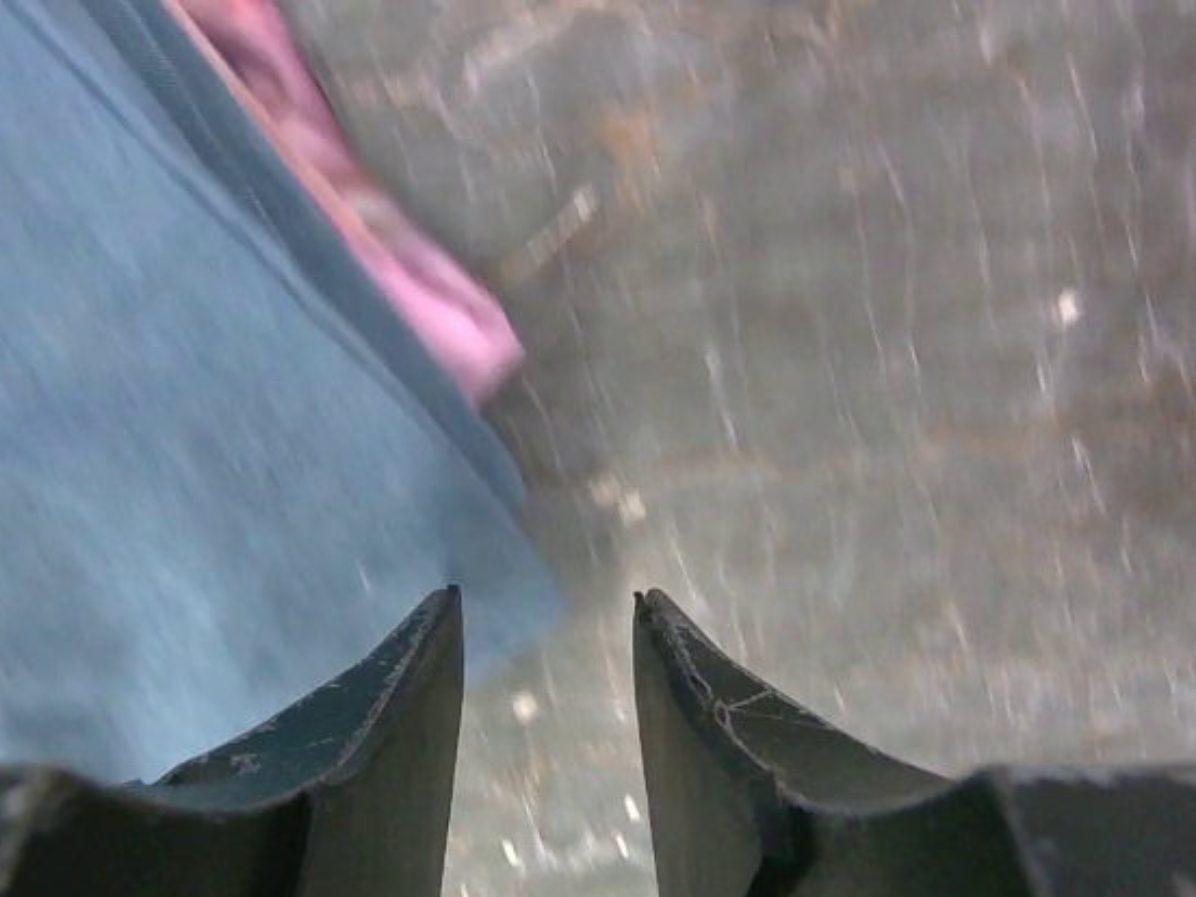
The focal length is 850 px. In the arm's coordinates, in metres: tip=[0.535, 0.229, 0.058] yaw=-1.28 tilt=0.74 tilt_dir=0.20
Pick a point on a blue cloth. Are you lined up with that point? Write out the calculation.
Blue cloth: at (81, 434)
Spot straight below the gripper: (532, 569)
Error right in the image ≈ -0.094 m
Error up in the image ≈ 0.030 m
Image right, in the arm's axes = (cos(yaw), sin(yaw)) = (cos(-1.28), sin(-1.28)) = (0.287, -0.958)
Image up, in the arm's axes = (-sin(yaw), cos(yaw)) = (0.958, 0.287)
Move = error right × image right + error up × image up = -0.094 × (0.287, -0.958) + 0.030 × (0.958, 0.287) = (0.002, 0.099) m
New position = tip + move = (0.535, 0.229) + (0.002, 0.099) = (0.537, 0.328) m
Length of the move = √(0.002² + 0.099²) = 0.099 m
Lined up (within 0.02 m)? 0.099 ≥ 0.02, so no
